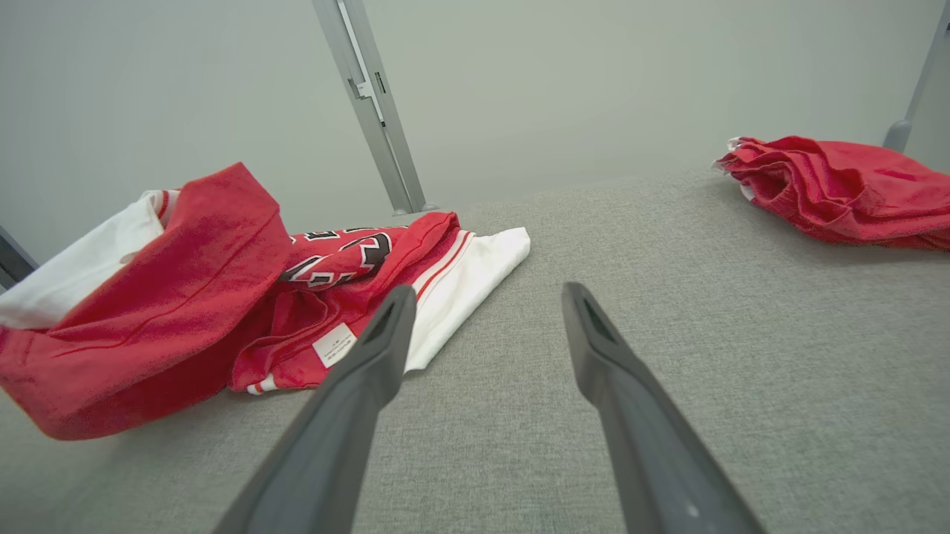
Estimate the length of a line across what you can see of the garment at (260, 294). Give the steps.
Physical size ≈ 13.9 cm
Edge pixels: (233, 166), (280, 387)
Size in the image = √((280 − 233)² + (387 − 166)²) = 226 px
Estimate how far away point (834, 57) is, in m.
0.598
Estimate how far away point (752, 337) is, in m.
0.197
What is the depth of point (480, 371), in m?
0.216
